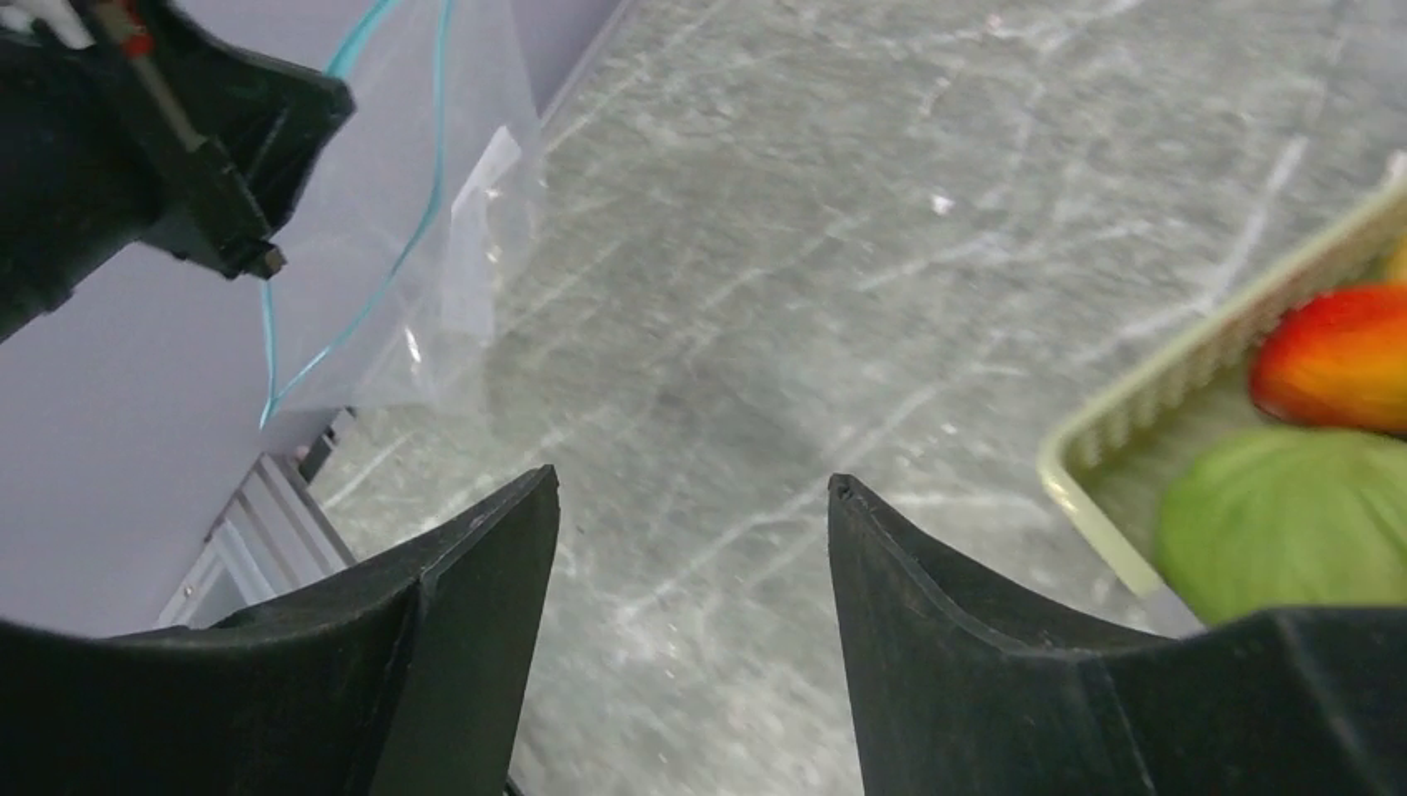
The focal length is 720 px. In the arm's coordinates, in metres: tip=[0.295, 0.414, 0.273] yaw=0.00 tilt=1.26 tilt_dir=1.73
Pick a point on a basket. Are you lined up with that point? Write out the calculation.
Basket: at (1130, 440)
Going straight down, the gripper lands at: (933, 588)
Gap right in the image ~ 0.099 m
Gap up in the image ~ 0.063 m
Image right, in the arm's axes = (cos(yaw), sin(yaw)) = (cos(0.00), sin(0.00)) = (1.000, 0.000)
Image up, in the arm's axes = (-sin(yaw), cos(yaw)) = (0.000, 1.000)
Move = gap right * image right + gap up * image up = 0.099 * (1.000, 0.000) + 0.063 * (0.000, 1.000) = (0.099, 0.063) m
Goal = tip + move = (0.295, 0.414) + (0.099, 0.063) = (0.394, 0.477) m
Distance to move = sqrt(0.099**2 + 0.063**2) = 0.117 m
Lined up (within 0.02 m)? 0.117 >= 0.02, so no
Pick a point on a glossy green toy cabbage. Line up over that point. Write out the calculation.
Glossy green toy cabbage: at (1281, 514)
Going straight down, the gripper lands at: (933, 588)
Gap right in the image ~ 0.133 m
Gap up in the image ~ 0.012 m
Image right, in the arm's axes = (cos(yaw), sin(yaw)) = (cos(0.00), sin(0.00)) = (1.000, 0.000)
Image up, in the arm's axes = (-sin(yaw), cos(yaw)) = (0.000, 1.000)
Move = gap right * image right + gap up * image up = 0.133 * (1.000, 0.000) + 0.012 * (0.000, 1.000) = (0.133, 0.012) m
Goal = tip + move = (0.295, 0.414) + (0.133, 0.012) = (0.428, 0.426) m
Distance to move = sqrt(0.133**2 + 0.012**2) = 0.134 m
Already lined up (within 0.02 m)? 0.134 >= 0.02, so no
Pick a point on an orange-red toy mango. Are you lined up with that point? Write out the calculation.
Orange-red toy mango: at (1331, 364)
Going straight down, the gripper lands at: (933, 588)
Gap right in the image ~ 0.161 m
Gap up in the image ~ 0.065 m
Image right, in the arm's axes = (cos(yaw), sin(yaw)) = (cos(0.00), sin(0.00)) = (1.000, 0.000)
Image up, in the arm's axes = (-sin(yaw), cos(yaw)) = (0.000, 1.000)
Move = gap right * image right + gap up * image up = 0.161 * (1.000, 0.000) + 0.065 * (0.000, 1.000) = (0.161, 0.065) m
Goal = tip + move = (0.295, 0.414) + (0.161, 0.065) = (0.456, 0.479) m
Distance to move = sqrt(0.161**2 + 0.065**2) = 0.174 m
Lined up (within 0.02 m)? 0.174 >= 0.02, so no
